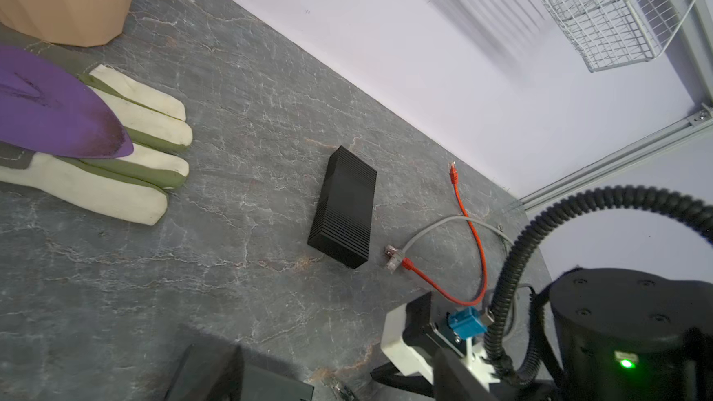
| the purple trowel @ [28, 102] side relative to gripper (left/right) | Left. |
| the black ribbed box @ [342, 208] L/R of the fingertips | Right. |
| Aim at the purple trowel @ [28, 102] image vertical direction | Up. |
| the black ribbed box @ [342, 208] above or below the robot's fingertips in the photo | Above. |
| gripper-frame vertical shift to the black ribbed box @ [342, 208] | Down 2.1 inches. |
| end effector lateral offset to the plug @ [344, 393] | Right 0.5 inches. |
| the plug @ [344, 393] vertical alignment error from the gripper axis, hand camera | Down 6.7 inches. |
